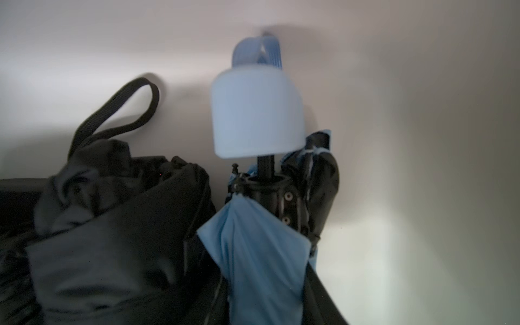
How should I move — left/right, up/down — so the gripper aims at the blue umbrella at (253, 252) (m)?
0.003 to the left; 0.028 up
